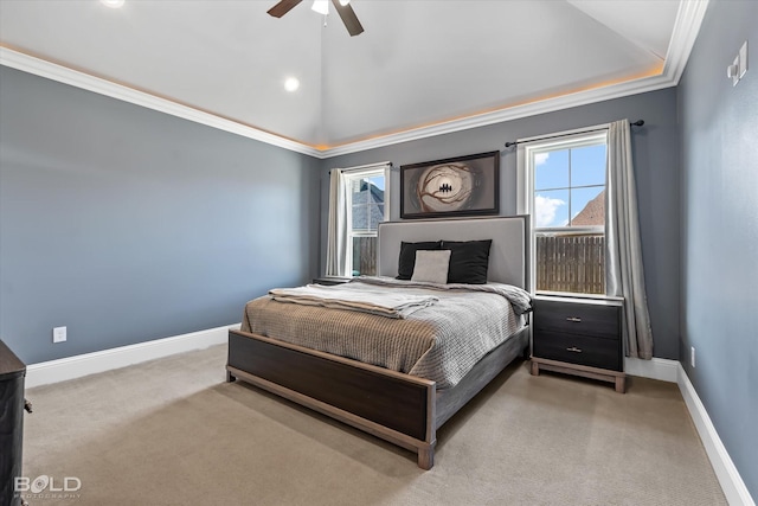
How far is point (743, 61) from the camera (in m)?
1.480
